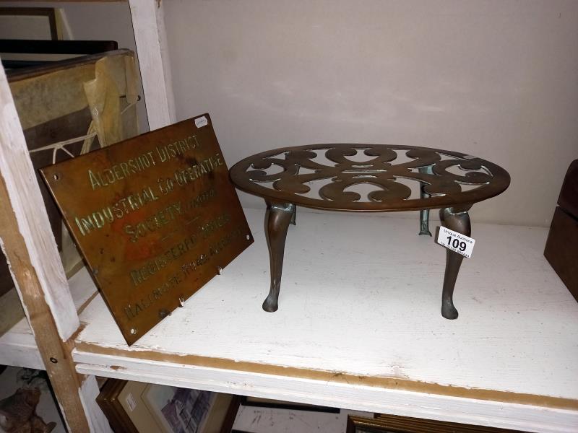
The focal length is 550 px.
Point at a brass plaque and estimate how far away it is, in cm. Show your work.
Pixel: (151, 218)
Edges: (129, 343), (168, 127)
Span in the image = √((168 - 129)² + (343 - 127)²) = 219 px
Actual span ≈ 28.6 cm
Depth = focal length · actual span / span in the image = 550 · 28.6 / 219 = 71.8 cm
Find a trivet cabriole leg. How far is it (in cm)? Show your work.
Pixel: (451, 257)
Edges: (448, 317), (456, 209)
Span in the image = √((456 - 448)² + (317 - 209)²) = 108 px
Actual span ≈ 13.7 cm
Depth = focal length · actual span / span in the image = 550 · 13.7 / 108 = 69.8 cm
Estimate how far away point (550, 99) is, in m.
0.850
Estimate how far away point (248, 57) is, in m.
0.895
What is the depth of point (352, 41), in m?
0.858
